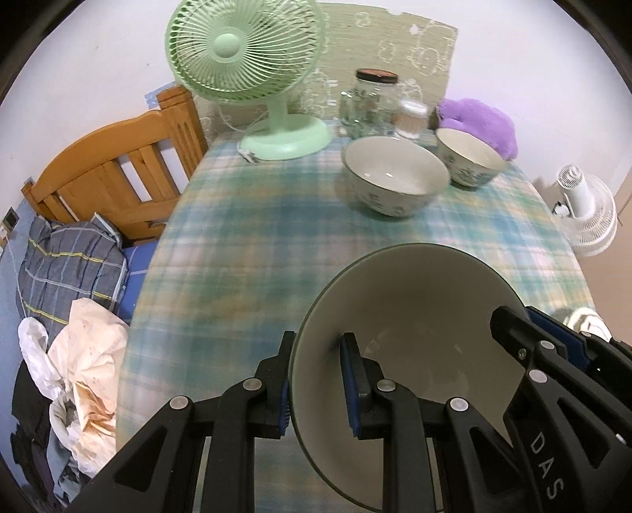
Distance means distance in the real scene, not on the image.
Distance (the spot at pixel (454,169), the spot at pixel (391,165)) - 11 cm
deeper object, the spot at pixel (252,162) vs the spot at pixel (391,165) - The spot at pixel (252,162)
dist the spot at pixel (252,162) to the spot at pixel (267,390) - 38 cm
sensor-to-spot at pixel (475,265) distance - 11 cm
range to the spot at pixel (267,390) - 8 cm
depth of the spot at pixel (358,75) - 29 cm
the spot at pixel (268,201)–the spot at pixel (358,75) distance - 26 cm
